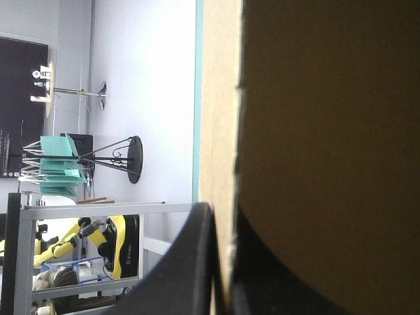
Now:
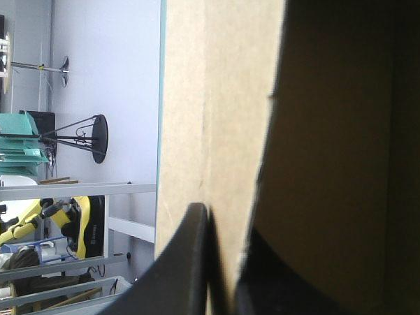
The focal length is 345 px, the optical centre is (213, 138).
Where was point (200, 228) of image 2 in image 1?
on the gripper
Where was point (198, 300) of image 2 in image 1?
on the gripper
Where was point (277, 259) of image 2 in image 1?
on the gripper
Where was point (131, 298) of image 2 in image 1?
on the gripper
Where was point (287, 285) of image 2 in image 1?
on the gripper
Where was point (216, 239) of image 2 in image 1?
on the gripper
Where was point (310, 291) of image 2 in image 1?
on the gripper
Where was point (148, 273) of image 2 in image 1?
on the gripper
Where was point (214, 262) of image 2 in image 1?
on the gripper
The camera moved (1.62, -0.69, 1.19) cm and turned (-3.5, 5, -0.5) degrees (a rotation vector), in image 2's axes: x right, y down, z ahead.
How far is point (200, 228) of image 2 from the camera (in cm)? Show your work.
Match in image 1: it moves with the camera, so can't triangulate
Depth by eye: about 9.5 cm
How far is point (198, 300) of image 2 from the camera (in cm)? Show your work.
Match in image 1: it moves with the camera, so can't triangulate
Depth by eye: about 6.6 cm
